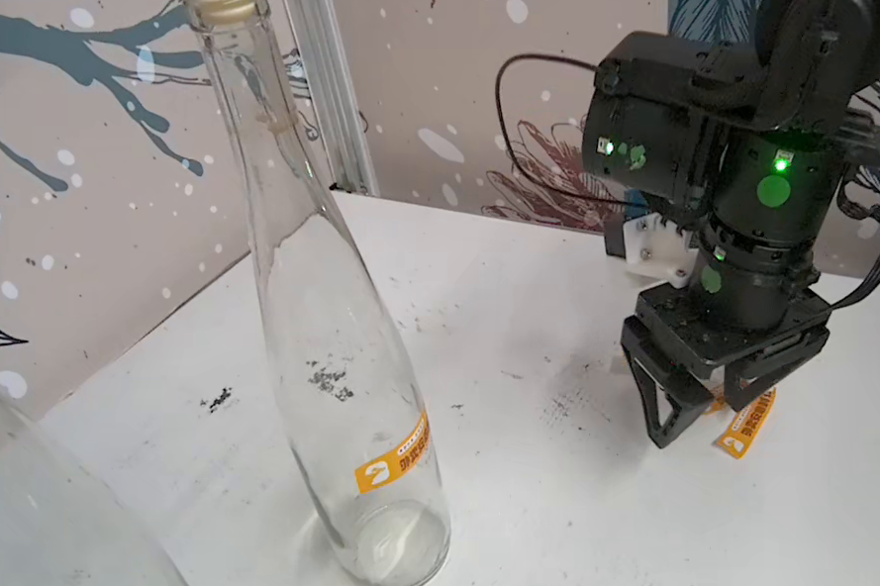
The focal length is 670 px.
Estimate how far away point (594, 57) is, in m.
0.65
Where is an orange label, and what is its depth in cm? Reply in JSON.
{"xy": [394, 457], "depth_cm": 35.0}
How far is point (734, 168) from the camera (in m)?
0.33
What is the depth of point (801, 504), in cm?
43.7
